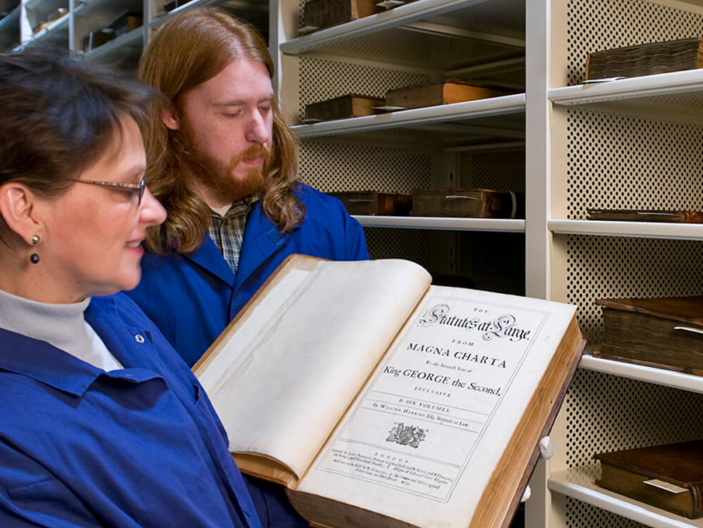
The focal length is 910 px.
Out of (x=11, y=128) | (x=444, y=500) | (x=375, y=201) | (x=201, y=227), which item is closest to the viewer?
(x=11, y=128)

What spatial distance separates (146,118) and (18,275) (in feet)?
0.83

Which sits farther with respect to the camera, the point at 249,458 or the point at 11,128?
the point at 249,458

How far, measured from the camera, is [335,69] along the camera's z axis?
2707mm

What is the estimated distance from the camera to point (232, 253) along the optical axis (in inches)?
71.9

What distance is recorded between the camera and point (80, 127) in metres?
1.02

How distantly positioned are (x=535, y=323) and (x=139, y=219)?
0.58m

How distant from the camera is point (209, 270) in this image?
175 centimetres

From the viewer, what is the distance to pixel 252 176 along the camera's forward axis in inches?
70.7

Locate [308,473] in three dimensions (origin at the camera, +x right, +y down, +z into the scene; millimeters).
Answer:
(-60, 301, 1306)

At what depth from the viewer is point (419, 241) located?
112 inches

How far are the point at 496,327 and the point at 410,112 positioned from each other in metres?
0.83

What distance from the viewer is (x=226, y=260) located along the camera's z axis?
1801 millimetres

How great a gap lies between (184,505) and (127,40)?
297 centimetres

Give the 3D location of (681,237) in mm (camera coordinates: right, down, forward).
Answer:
(532, -44, 1435)

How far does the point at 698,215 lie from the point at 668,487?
47 cm

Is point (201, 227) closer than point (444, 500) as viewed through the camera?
No

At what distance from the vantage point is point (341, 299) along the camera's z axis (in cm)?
148

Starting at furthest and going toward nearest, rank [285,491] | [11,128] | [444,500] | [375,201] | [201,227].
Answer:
[375,201] > [201,227] > [285,491] > [444,500] > [11,128]

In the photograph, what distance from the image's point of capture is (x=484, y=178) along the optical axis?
2805 mm

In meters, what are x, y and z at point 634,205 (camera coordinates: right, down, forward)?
(0.56, -0.12, 1.79)

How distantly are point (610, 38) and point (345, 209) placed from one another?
674 mm

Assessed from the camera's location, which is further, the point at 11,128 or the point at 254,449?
the point at 254,449
